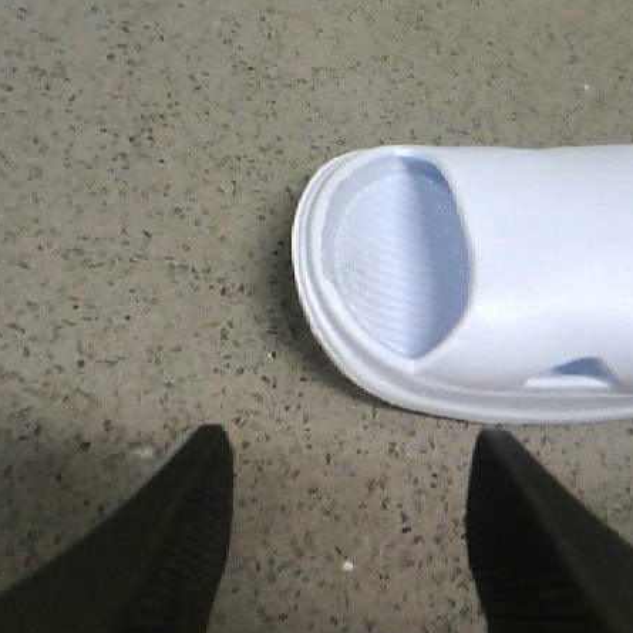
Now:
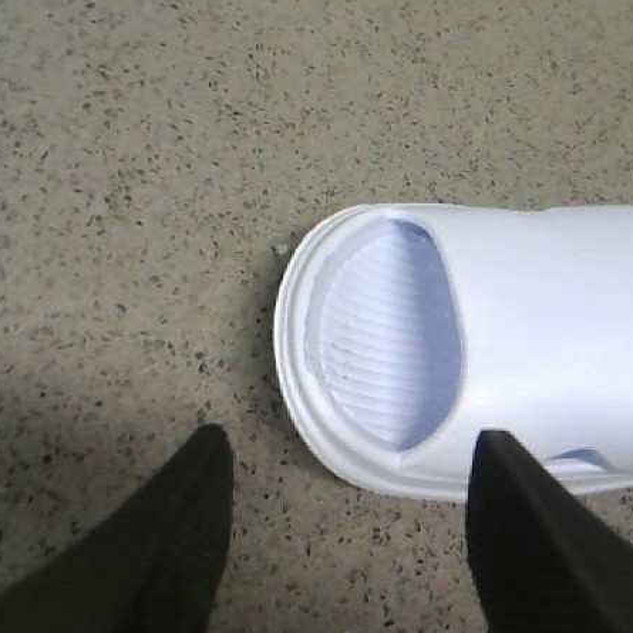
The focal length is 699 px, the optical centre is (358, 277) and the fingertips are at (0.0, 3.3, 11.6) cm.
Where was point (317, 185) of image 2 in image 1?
[328, 135]
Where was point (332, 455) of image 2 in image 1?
[350, 361]
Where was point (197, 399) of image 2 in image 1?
[219, 318]
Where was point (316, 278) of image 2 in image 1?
[330, 199]
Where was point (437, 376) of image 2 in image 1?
[446, 300]
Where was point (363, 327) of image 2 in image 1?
[375, 254]
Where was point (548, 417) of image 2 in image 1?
[552, 327]
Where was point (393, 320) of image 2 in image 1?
[404, 251]
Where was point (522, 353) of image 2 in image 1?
[527, 269]
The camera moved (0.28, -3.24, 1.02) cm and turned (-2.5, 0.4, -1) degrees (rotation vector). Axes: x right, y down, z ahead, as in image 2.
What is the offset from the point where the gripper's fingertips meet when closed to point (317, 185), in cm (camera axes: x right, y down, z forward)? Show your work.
Same point in image 1: (328, 135)
Lens distortion: small
Corrected for the turn = (328, 135) rotated by (2.5, -0.4, 1) degrees = (326, 102)
Parallax in y = 102 − 185 = -83 px
Pixels from centre = 102 − 277 = -175 px
Depth = (focal length × move down − pixels from centre × move ahead) / parallax = (699 × (-3.24) − (-175) × 1.02) / (-83) = (-2264.76 − (-178.5)) / (-83) = -2086.26 / (-83) = 25.1 cm
Right of the camera = (x − centre x) × depth / focal length = (317 − 358) × 25.1 / 699 = -1.5 cm
Down from the camera = (y − centre y) × depth / focal length = (185 − 277) × 25.1 / 699 = -3.3 cm
From the fingertips = (right, down, depth) − fingertips = (-1.5, -3.3, 25.1) − (0.0, 3.3, 11.6) = (-1.5, -6.6, 13.5) cm
Between the fingers? no
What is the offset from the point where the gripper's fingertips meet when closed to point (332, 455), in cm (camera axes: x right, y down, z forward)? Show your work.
Same point in image 1: (350, 361)
Lens distortion: small
Corrected for the turn = (350, 361) rotated by (2.5, -0.4, 1) degrees = (344, 330)
Parallax in y = 330 − 455 = -125 px
Pixels from centre = 330 − 277 = 53 px
Depth = (focal length × move down − pixels from centre × move ahead) / parallax = (699 × (-3.24) − 53 × 1.02) / (-125) = (-2264.76 − 54.06) / (-125) = -2318.82 / (-125) = 18.6 cm
Right of the camera = (x − centre x) × depth / focal length = (332 − 358) × 18.6 / 699 = -0.7 cm
Down from the camera = (y − centre y) × depth / focal length = (455 − 277) × 18.6 / 699 = 4.7 cm
From the fingertips = (right, down, depth) − fingertips = (-0.7, 4.7, 18.6) − (0.0, 3.3, 11.6) = (-0.7, 1.4, 7.0) cm
Between the fingers? no
